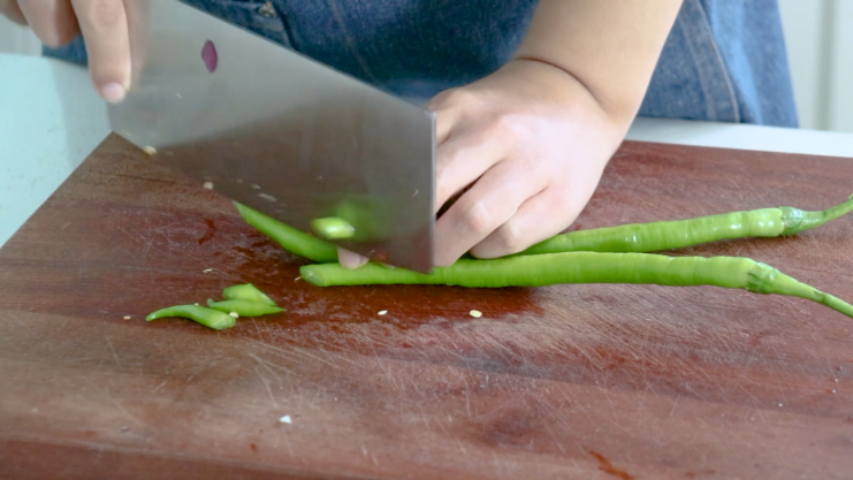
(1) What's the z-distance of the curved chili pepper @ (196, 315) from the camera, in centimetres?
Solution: ~58.4 centimetres
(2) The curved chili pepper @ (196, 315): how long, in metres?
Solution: ~0.043 metres
